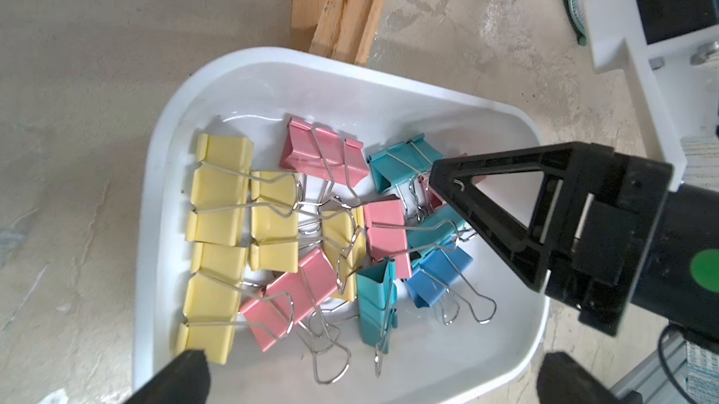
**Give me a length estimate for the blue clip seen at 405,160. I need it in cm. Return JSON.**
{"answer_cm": 4.8}

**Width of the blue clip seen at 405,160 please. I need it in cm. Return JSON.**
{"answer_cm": 2.6}

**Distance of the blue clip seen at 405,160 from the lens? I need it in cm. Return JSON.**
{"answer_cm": 23.3}

